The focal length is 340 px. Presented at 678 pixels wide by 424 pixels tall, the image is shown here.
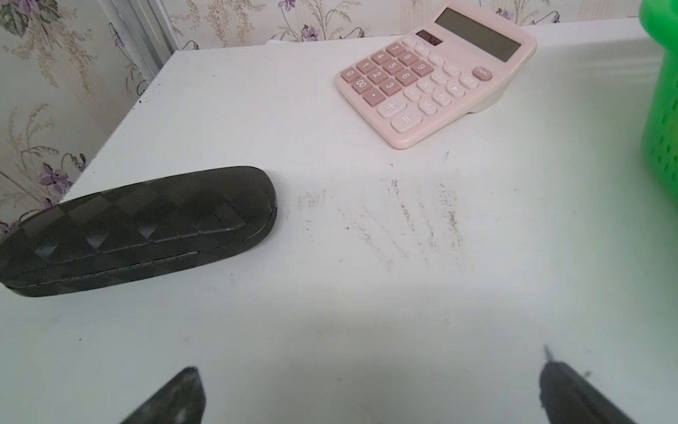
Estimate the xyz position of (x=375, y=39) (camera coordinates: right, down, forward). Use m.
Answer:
(0.043, -0.185, 0.379)

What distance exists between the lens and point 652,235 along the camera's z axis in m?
0.186

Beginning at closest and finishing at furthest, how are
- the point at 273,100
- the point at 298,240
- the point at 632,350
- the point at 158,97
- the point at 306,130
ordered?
the point at 632,350, the point at 298,240, the point at 306,130, the point at 273,100, the point at 158,97

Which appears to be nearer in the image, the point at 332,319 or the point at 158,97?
the point at 332,319

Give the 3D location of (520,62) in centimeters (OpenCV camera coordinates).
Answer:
(14.5, -11.2, 25.4)

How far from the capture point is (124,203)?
0.221m

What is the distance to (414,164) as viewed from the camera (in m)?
0.253

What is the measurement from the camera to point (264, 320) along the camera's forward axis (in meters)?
0.202

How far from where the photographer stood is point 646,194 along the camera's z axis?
202 millimetres

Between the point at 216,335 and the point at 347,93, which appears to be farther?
the point at 347,93

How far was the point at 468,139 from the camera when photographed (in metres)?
0.259

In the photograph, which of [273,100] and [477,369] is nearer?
[477,369]

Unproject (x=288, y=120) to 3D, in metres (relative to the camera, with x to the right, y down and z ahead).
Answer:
(-0.043, -0.077, 0.311)

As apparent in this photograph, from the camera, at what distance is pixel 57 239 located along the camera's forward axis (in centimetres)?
21.5

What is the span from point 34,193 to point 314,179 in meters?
0.252

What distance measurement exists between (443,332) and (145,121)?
31.7 cm

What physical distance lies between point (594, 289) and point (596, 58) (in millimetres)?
238

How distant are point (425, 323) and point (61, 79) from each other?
1.265 feet

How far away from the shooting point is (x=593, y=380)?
15.3cm

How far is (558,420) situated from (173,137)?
32.9cm

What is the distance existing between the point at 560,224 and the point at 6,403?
0.316 metres

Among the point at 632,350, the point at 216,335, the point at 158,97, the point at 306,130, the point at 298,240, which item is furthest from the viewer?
the point at 158,97

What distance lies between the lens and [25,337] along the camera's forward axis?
224mm
